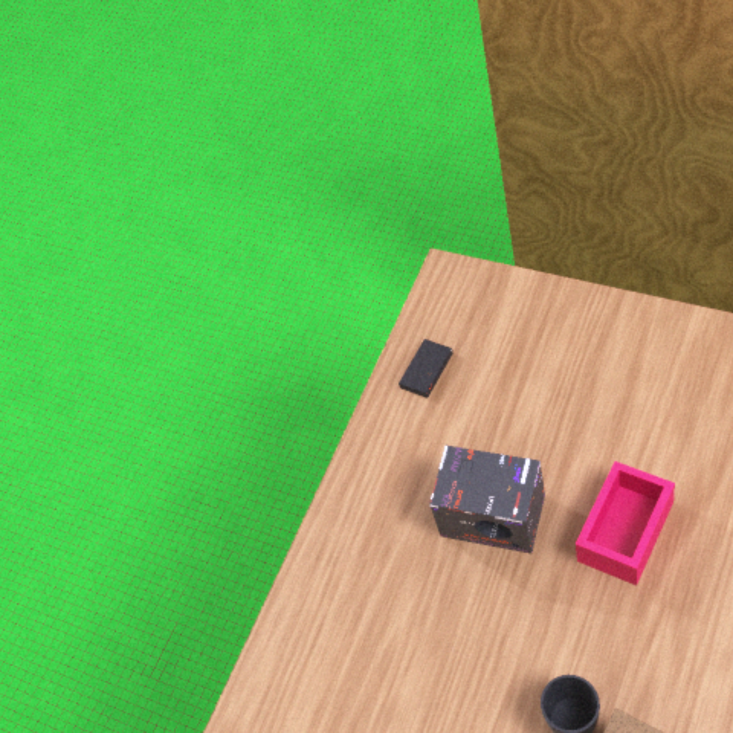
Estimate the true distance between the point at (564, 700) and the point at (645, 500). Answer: 20 cm
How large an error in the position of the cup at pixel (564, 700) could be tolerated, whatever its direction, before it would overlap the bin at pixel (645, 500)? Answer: 11 cm
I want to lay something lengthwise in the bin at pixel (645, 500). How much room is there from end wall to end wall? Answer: 7 cm
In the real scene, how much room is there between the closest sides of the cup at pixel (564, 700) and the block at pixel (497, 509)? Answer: 13 cm
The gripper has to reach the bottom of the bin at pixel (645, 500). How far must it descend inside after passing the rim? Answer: 3 cm
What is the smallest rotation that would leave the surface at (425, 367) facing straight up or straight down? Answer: 0°
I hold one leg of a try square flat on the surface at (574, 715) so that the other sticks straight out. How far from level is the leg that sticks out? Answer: 90°
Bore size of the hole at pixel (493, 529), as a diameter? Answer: 4 cm
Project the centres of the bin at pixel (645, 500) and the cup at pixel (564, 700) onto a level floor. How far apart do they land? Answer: 18 cm
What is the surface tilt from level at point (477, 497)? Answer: 0°
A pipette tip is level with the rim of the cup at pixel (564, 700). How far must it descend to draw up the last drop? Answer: 4 cm
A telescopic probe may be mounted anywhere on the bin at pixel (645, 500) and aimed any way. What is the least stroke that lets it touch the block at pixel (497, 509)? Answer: 4 cm
